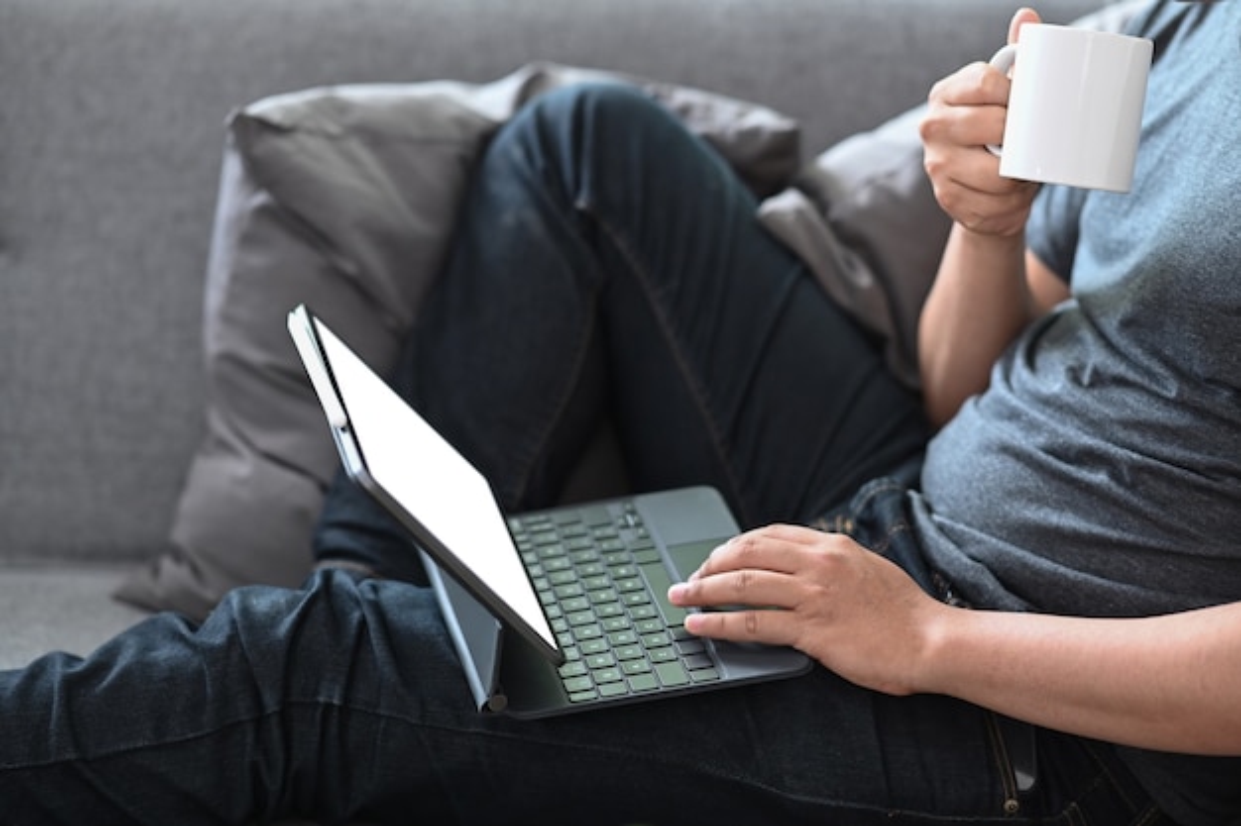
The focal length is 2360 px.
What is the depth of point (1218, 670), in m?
1.367
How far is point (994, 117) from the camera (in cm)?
145.9
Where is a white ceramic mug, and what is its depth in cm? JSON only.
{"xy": [1073, 105], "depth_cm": 140.1}
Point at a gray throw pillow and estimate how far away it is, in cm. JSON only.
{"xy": [359, 272], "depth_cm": 179.7}
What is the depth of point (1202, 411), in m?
1.472
